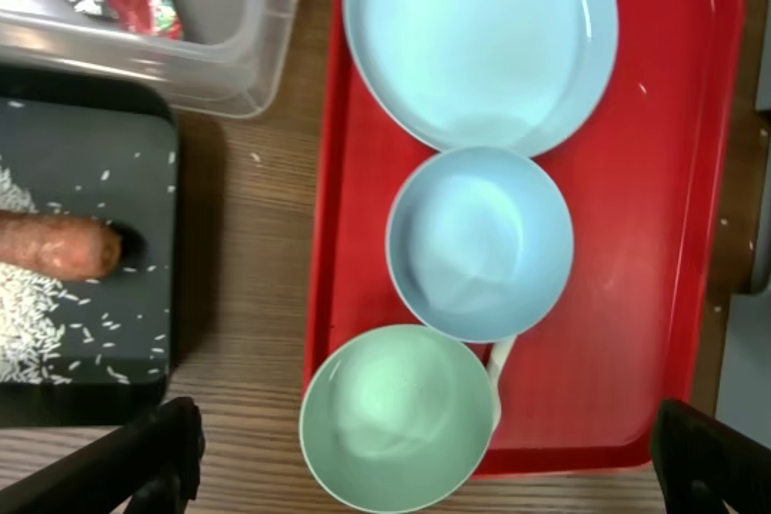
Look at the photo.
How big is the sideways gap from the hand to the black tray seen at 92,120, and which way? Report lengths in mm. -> Left: 196 mm.
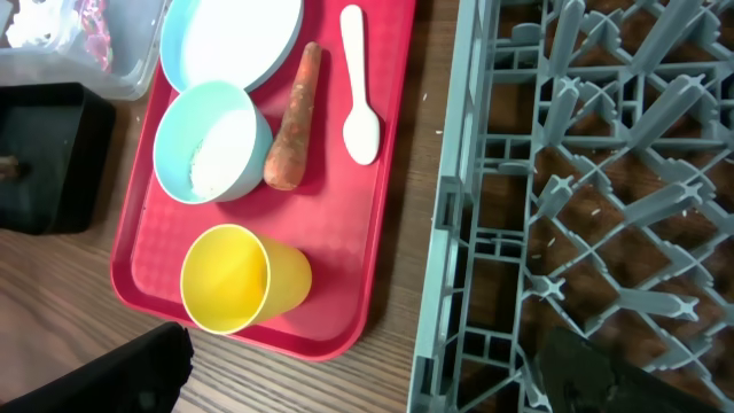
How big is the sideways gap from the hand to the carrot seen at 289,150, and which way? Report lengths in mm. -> Left: 64 mm.
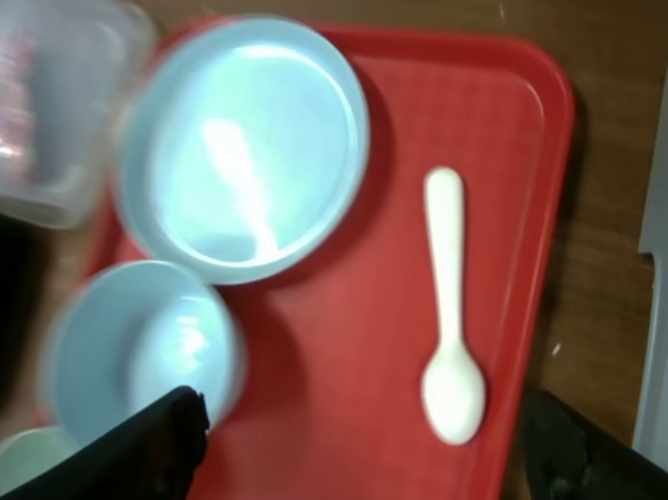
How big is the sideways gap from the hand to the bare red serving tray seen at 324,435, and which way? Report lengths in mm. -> Left: 22 mm.
